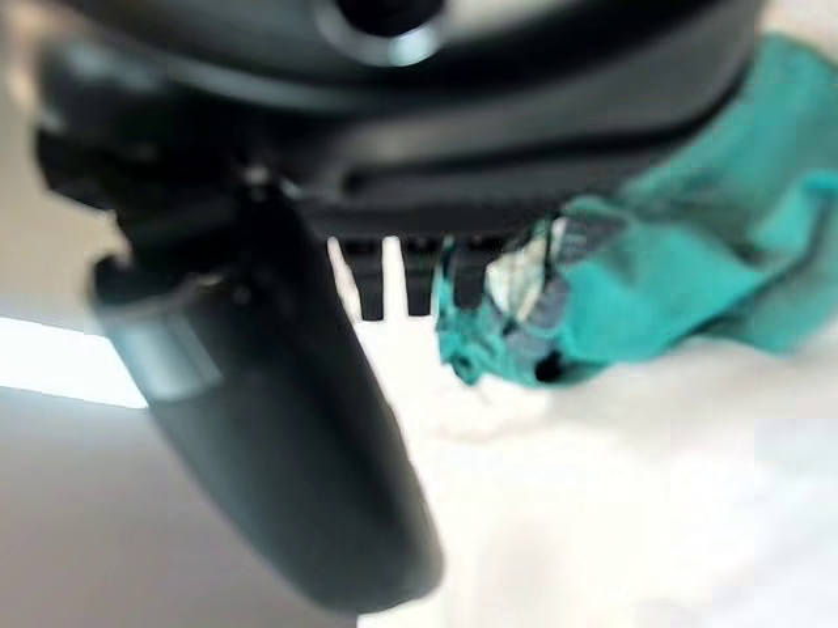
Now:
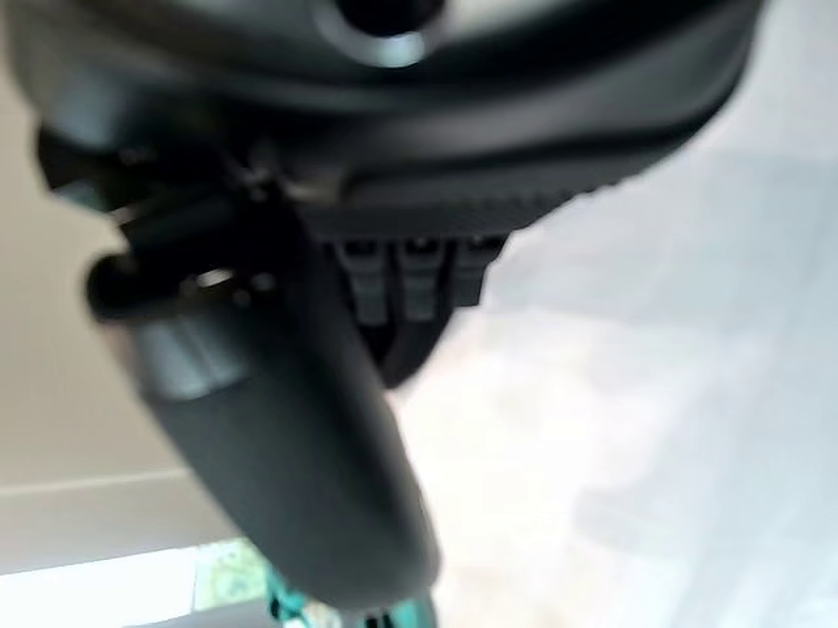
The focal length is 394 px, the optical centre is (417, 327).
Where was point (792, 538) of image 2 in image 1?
out of view
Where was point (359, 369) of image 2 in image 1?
on the gripper
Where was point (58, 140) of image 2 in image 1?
on the gripper
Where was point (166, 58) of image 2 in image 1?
on the gripper
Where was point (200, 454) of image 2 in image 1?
on the gripper
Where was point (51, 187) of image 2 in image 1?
on the gripper
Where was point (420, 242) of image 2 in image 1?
on the gripper
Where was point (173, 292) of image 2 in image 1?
on the gripper
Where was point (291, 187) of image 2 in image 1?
on the gripper
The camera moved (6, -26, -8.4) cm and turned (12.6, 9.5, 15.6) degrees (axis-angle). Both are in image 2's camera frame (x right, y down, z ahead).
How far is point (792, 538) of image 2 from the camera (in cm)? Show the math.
Same point in image 1: out of view, so can't triangulate
Estimated depth ≈ 13.5 cm
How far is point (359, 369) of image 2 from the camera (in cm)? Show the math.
Same point in image 1: it moves with the camera, so can't triangulate
Estimated depth ≈ 6.6 cm
